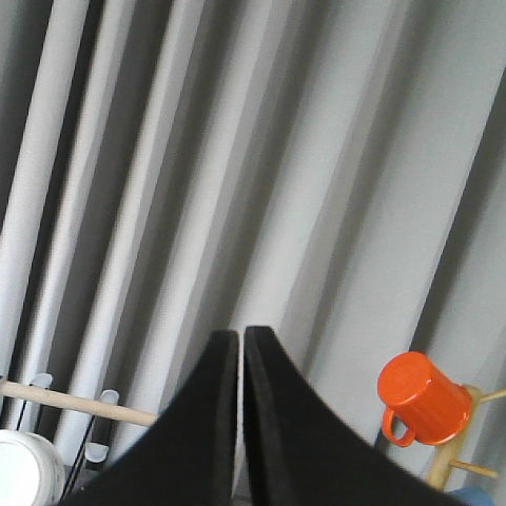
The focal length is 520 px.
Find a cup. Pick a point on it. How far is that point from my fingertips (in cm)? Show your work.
Where the fingertips would meet: pixel (250, 379), depth: about 11.6 cm
Cup: pixel (433, 406), depth: about 49.6 cm
Forward = object depth - fingertip depth = 49.6 - 11.6 = 38.0 cm
Right of the fingertips: about 17.2 cm
Down from the fingertips: about 13.2 cm
Straight-line distance = sqrt(forward^2 + right^2 + down^2) = sqrt(38.0^2 + 17.2^2 + 13.2^2) = 43.8 cm
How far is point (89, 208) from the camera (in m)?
0.61
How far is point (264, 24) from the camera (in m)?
0.58
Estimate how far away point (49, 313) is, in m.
0.62
